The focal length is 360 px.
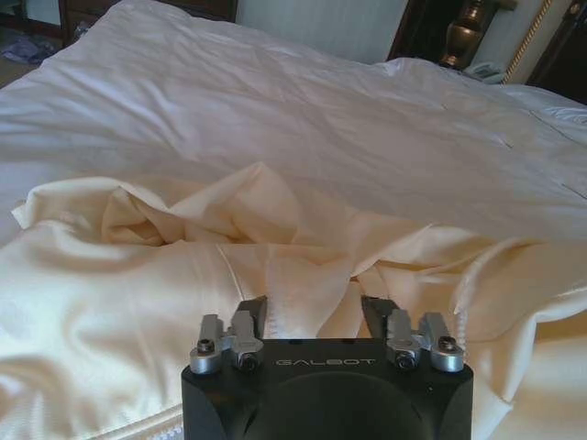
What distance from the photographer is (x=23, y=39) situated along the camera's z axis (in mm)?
2281

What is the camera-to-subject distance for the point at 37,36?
9.188 feet

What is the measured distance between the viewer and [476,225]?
20.29 inches

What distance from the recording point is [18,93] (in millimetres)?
473

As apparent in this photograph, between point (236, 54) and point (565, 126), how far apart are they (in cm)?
95.9

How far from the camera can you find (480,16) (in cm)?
223.7

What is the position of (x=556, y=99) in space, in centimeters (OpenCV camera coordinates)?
(119.6, -57.2, 164.2)

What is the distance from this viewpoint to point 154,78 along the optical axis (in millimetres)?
623

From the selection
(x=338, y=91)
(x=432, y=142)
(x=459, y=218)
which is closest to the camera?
(x=459, y=218)

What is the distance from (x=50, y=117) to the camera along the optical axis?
0.438 metres

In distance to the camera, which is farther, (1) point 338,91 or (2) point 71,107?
(1) point 338,91

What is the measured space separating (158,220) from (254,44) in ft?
3.560

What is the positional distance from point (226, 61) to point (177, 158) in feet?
1.736

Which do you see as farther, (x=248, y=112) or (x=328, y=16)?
(x=328, y=16)

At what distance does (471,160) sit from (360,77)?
0.639 meters

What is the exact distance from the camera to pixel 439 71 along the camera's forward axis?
1.439 metres

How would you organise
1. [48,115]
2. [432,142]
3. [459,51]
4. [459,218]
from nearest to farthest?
1. [48,115]
2. [459,218]
3. [432,142]
4. [459,51]

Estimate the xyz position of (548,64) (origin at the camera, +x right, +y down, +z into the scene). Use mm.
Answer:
(1366, -863, 1937)

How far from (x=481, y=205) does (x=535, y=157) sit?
42.0 centimetres

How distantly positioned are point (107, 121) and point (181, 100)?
0.138 meters

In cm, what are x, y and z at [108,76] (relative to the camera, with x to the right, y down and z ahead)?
(-30.3, -24.0, 58.3)

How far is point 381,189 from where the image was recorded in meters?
0.531

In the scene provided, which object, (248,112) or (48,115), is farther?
(248,112)
